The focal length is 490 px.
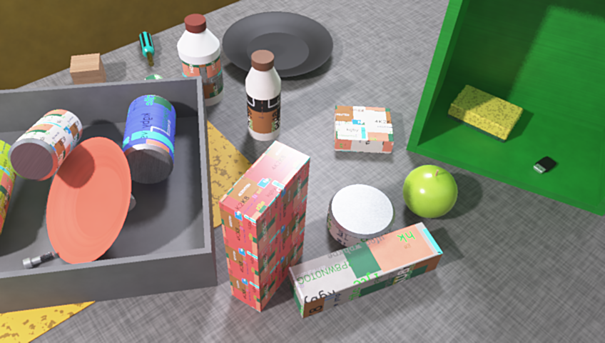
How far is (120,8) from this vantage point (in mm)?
1055

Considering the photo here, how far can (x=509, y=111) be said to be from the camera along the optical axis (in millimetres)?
746

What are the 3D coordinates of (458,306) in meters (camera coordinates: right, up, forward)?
(0.183, -0.158, 0.579)

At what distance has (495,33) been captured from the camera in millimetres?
727

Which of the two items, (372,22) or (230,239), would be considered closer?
(230,239)

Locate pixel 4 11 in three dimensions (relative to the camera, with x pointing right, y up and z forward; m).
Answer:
(-0.547, 0.293, 0.906)

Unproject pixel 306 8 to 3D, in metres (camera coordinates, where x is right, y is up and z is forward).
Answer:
(0.008, 0.326, 0.987)

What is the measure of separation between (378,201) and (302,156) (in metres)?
0.187

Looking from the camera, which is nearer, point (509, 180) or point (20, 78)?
point (509, 180)

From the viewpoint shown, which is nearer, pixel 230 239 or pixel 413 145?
pixel 230 239

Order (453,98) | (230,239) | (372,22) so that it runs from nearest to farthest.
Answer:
(230,239)
(453,98)
(372,22)

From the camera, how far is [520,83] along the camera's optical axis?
76.6 centimetres

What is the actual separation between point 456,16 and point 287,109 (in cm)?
30.9

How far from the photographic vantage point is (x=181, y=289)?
57.5 cm

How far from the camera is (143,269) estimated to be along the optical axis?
53.0cm

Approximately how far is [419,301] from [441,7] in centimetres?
66.5

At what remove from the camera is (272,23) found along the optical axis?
0.926 metres

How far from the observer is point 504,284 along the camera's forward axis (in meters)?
0.600

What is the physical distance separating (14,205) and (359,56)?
59.3 cm

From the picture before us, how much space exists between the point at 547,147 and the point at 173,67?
2.018 feet

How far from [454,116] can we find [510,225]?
193mm

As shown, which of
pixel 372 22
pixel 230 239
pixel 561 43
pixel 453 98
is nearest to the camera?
pixel 230 239

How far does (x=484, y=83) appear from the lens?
792 mm
